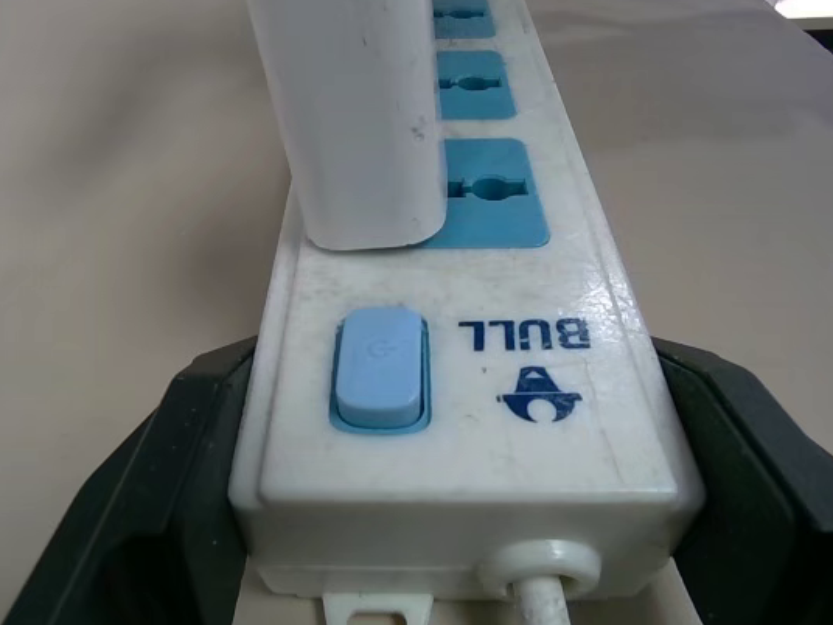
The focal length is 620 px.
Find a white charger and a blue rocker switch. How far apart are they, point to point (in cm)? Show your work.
White charger: at (345, 83), depth: about 8.0 cm
Blue rocker switch: at (381, 369), depth: about 8.1 cm
Gap in the image plane: about 3.8 cm
Depth gap = 8.1 - 8.0 = 0.1 cm
Distance = sqrt(gap in the image plane^2 + depth gap^2) = sqrt(3.8^2 + 0.1^2) = 3.8 cm
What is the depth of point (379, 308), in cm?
8.8
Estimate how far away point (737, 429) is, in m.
0.070
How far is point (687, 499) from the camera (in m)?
0.071
